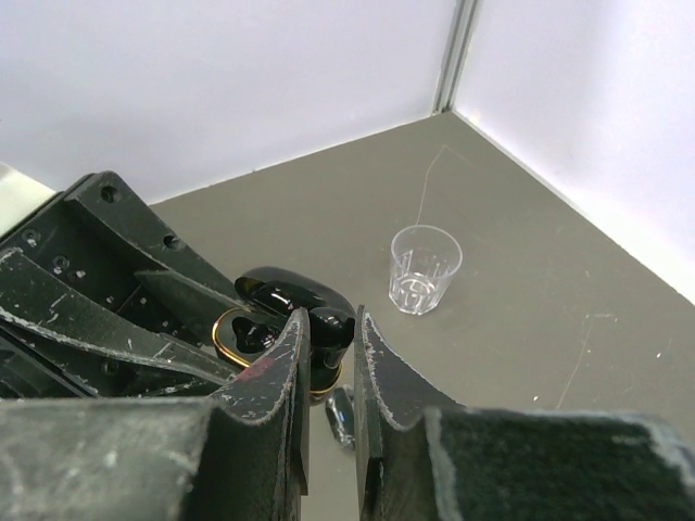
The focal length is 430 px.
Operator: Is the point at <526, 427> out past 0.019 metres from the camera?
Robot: yes
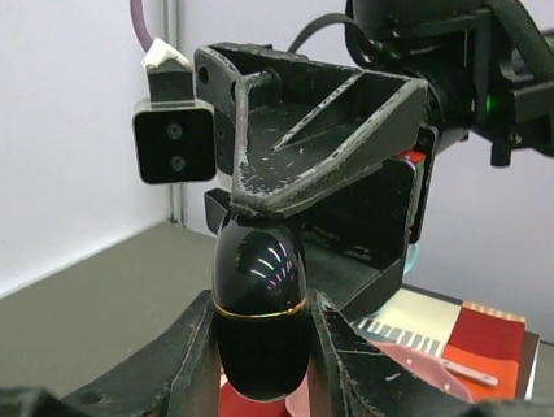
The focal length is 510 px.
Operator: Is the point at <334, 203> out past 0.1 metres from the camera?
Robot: yes
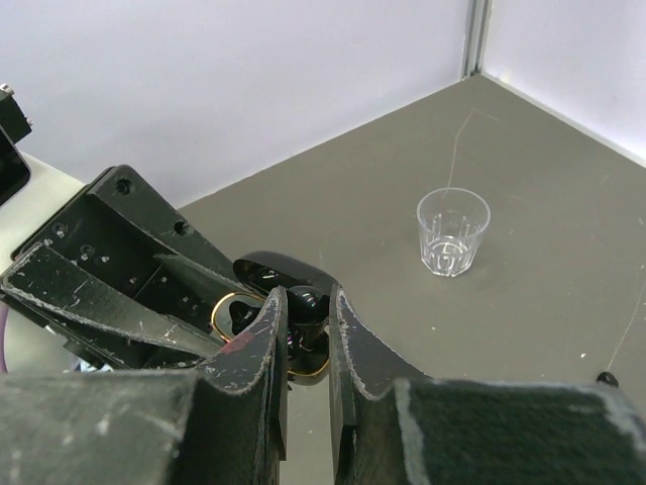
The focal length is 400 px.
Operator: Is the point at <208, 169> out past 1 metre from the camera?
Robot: no
